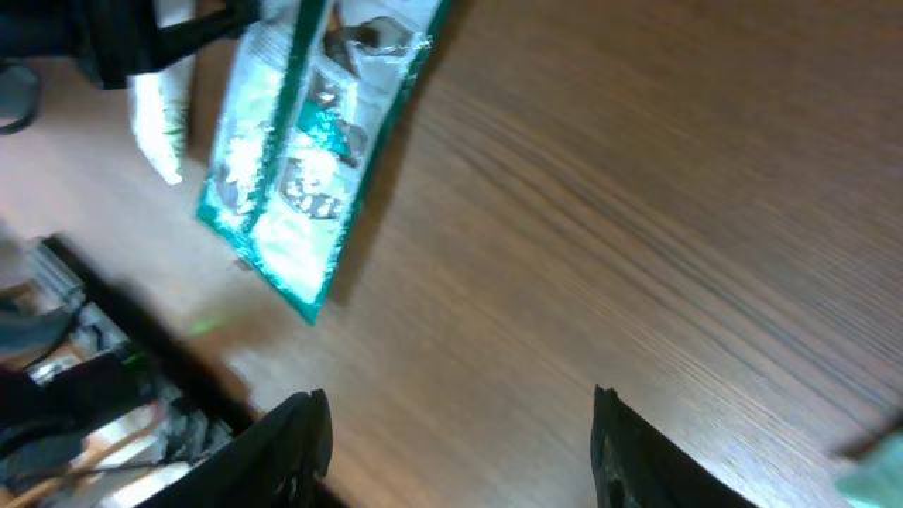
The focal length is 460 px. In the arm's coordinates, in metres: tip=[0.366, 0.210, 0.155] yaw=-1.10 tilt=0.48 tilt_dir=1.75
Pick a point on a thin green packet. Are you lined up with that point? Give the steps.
Thin green packet: at (333, 54)
Spot straight below the gripper: (590, 238)
Offset right in the image ≈ -0.147 m
Offset up in the image ≈ 0.093 m
Image right, in the arm's axes = (cos(yaw), sin(yaw)) = (cos(-1.10), sin(-1.10)) = (0.454, -0.891)
Image up, in the arm's axes = (-sin(yaw), cos(yaw)) = (0.891, 0.454)
Move = offset right × image right + offset up × image up = -0.147 × (0.454, -0.891) + 0.093 × (0.891, 0.454) = (0.016, 0.173) m
Goal = tip + move = (0.366, 0.210) + (0.016, 0.173) = (0.382, 0.383) m
Distance to move = √(0.016² + 0.173²) = 0.174 m
Lined up (within 0.02 m)? 0.174 ≥ 0.02, so no
